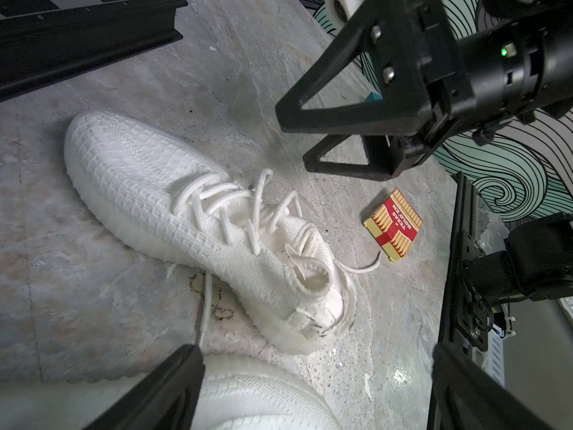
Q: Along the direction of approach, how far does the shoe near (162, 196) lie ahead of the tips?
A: About 8.7 centimeters, forward only.
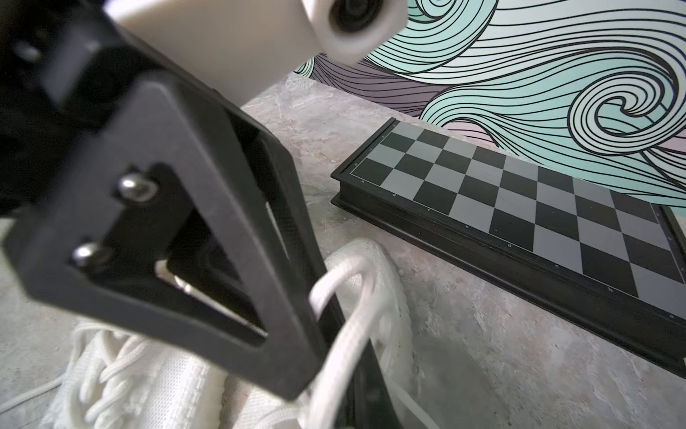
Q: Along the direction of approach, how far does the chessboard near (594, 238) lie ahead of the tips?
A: About 12.0 centimeters, forward only.
